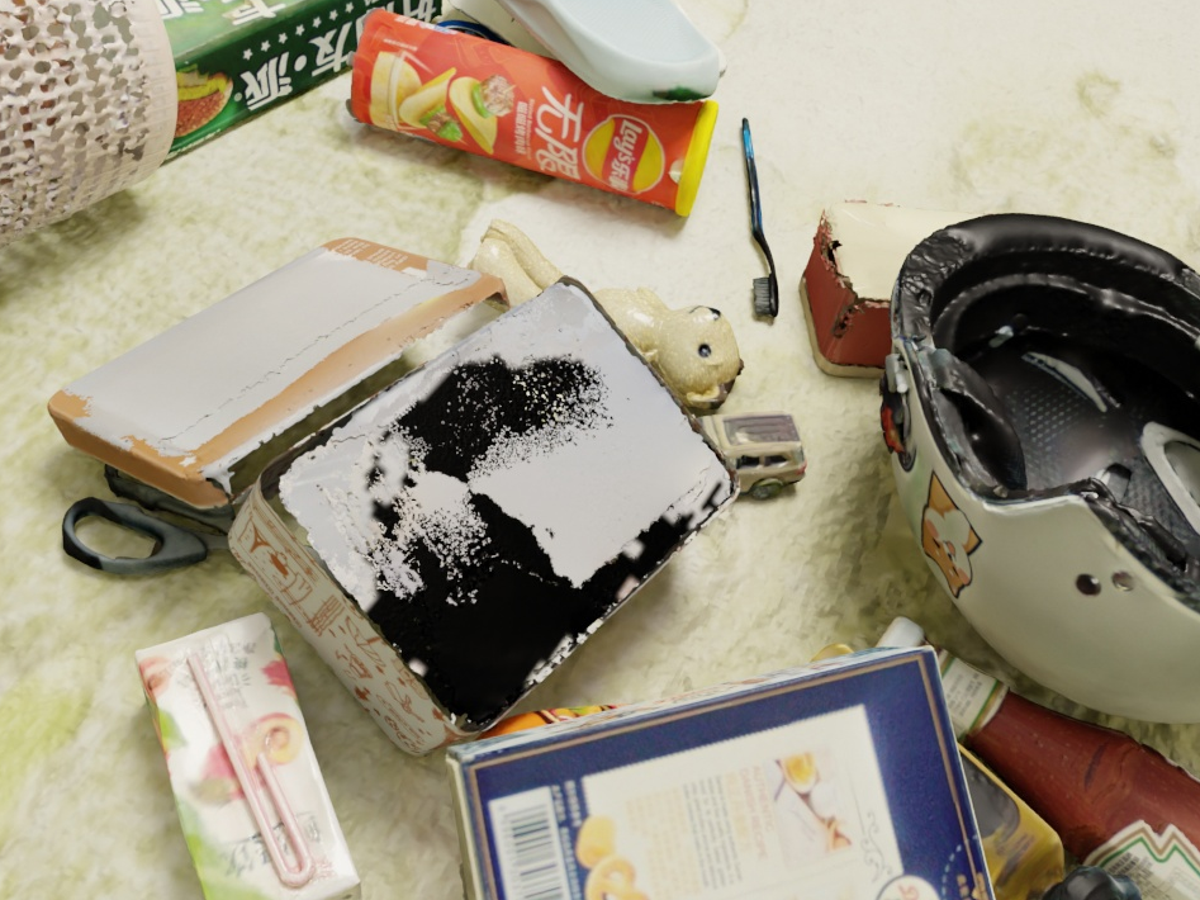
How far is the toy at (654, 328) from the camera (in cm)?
61.7
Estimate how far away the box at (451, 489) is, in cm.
51.1
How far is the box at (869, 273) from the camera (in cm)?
67.8
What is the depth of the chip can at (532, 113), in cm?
70.8
